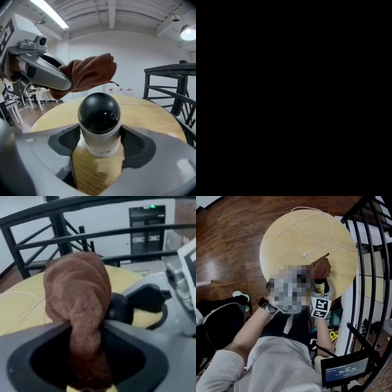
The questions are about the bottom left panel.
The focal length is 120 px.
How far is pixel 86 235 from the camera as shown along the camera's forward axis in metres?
0.603

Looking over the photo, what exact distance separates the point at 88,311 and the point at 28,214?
0.693 metres

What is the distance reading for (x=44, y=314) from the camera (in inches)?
11.60

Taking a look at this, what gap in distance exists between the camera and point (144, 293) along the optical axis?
207 mm

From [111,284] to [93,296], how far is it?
0.244m

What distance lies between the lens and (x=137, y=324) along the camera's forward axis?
0.821 ft

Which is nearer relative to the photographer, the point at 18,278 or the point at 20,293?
the point at 20,293

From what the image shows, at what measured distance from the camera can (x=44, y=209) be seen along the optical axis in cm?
47.6

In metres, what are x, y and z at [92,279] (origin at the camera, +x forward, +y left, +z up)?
(0.119, 0.006, 0.014)

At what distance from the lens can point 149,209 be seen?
430.9 centimetres

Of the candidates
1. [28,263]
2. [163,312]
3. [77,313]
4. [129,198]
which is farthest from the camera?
[28,263]

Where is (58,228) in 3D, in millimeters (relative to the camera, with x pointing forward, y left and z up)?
(1365, 516, 871)

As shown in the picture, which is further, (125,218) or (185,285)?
(125,218)

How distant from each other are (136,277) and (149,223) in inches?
227.46

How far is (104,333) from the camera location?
0.112 metres

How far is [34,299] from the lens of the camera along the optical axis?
1.098 ft

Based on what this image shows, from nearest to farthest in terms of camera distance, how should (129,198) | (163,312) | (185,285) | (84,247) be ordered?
(185,285) → (163,312) → (129,198) → (84,247)

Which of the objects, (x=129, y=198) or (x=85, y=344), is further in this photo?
(x=129, y=198)

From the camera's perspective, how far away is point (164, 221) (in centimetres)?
458.0

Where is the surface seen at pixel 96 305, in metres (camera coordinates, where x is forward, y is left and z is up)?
(0.111, 0.001, -0.010)

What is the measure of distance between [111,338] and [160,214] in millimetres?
6286

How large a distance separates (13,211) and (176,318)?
113.58 inches

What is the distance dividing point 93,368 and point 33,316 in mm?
236
